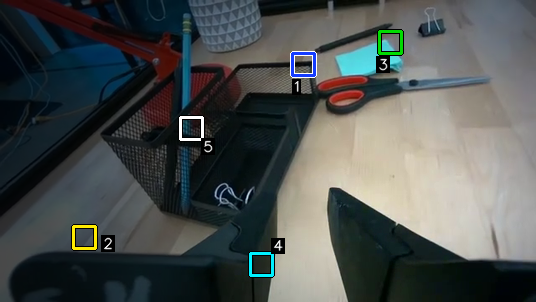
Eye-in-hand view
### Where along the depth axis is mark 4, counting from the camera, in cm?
approximately 7.0 cm

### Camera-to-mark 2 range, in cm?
approximately 25.5 cm

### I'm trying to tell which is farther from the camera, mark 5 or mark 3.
mark 3

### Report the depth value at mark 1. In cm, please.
approximately 32.4 cm

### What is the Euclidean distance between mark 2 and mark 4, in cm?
approximately 25.9 cm

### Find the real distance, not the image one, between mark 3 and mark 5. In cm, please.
approximately 36.6 cm

